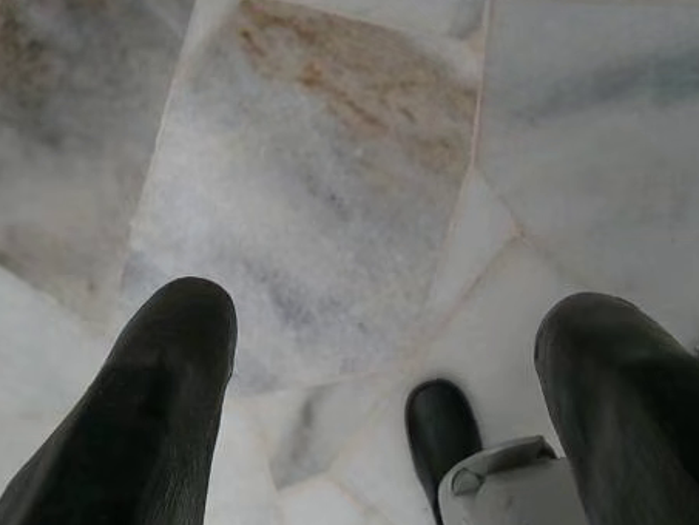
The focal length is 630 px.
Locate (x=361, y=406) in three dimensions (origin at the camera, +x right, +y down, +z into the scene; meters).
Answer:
(0.013, 0.145, 0.628)

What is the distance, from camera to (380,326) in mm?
626

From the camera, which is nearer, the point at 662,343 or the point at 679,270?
the point at 662,343

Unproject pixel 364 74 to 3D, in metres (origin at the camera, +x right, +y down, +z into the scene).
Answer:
(0.016, -0.184, 0.629)

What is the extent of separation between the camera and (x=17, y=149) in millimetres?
653

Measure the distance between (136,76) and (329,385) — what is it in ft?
1.207

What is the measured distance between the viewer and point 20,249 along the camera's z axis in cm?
65.3

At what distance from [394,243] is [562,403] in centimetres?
53.2

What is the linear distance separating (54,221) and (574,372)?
0.656 meters

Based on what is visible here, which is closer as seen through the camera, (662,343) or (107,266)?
(662,343)

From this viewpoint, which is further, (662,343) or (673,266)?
(673,266)

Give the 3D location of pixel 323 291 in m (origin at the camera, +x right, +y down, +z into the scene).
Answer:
(-0.026, 0.028, 0.631)

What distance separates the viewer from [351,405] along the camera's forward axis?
0.629 m

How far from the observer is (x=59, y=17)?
2.131ft

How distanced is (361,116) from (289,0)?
0.135m

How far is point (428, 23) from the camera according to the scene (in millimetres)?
627

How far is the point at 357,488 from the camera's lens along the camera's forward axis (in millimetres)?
629

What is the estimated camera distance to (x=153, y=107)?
643mm

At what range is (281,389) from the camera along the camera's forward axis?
0.634m

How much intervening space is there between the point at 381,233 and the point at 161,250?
0.741 ft

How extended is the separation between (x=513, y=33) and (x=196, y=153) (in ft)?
1.092
